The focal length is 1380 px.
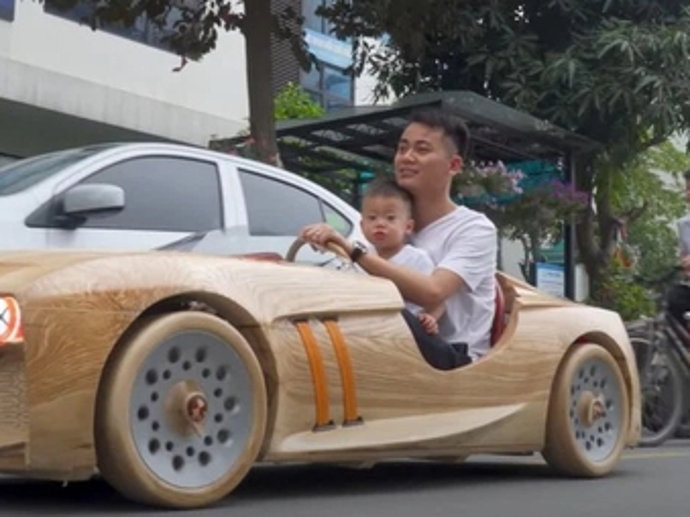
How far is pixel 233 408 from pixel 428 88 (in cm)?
1413

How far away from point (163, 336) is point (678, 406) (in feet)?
17.6

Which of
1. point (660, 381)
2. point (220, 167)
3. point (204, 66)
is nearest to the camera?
point (220, 167)

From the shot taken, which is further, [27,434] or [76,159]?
[76,159]

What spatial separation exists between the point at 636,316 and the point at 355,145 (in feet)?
17.6

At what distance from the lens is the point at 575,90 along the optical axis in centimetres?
1623

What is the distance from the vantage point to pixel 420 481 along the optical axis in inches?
208

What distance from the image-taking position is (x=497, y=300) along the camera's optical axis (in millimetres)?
5291

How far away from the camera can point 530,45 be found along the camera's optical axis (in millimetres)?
16755

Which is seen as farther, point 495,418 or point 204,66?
point 204,66

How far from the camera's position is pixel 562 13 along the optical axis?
16.8 m

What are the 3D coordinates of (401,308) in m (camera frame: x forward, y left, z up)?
(4.58, -0.19, -0.16)

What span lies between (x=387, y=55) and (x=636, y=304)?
4531 millimetres

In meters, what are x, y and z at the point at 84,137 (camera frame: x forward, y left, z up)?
(21.03, 3.99, 1.85)

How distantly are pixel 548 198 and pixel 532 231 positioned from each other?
19.4 inches

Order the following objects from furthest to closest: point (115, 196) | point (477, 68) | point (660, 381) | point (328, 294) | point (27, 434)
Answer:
point (477, 68) > point (660, 381) > point (115, 196) > point (328, 294) > point (27, 434)

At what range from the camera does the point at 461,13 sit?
15.0 meters

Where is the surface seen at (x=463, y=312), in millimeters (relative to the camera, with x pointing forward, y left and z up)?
(5041, -429, -196)

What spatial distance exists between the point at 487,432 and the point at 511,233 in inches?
470

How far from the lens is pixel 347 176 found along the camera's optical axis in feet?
53.5

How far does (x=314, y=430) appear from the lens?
421cm

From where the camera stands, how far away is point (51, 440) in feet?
11.7

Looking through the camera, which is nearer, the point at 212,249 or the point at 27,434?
the point at 27,434
